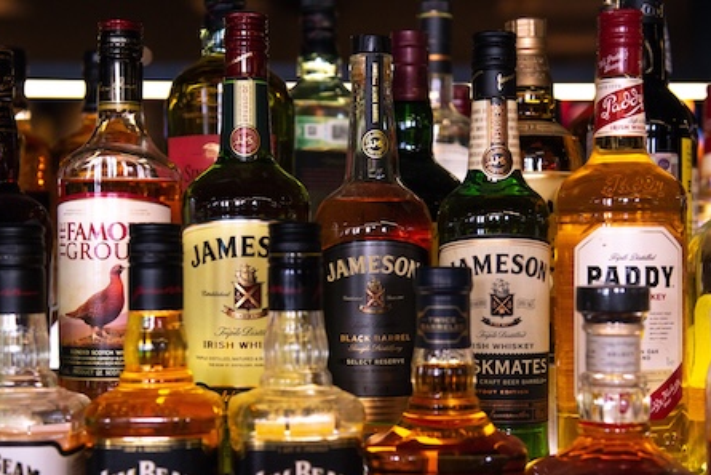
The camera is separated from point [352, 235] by 1.22 metres.
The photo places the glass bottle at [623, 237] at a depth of 1.21 metres.
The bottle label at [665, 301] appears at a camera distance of 1.22 metres.
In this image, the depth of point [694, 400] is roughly 1.29 metres.
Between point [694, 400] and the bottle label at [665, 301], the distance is 0.10 metres.
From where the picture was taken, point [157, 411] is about 1.12 metres away.
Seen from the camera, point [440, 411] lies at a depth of 1.13 metres.
